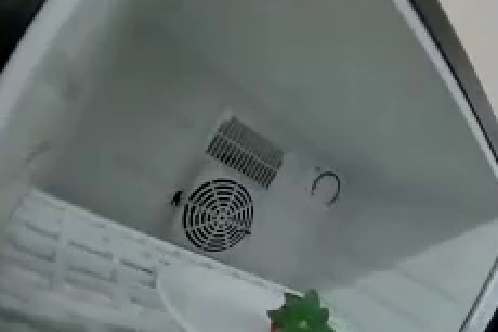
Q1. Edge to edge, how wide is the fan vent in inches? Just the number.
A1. 3.1

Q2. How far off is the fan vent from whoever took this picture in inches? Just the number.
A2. 13.2

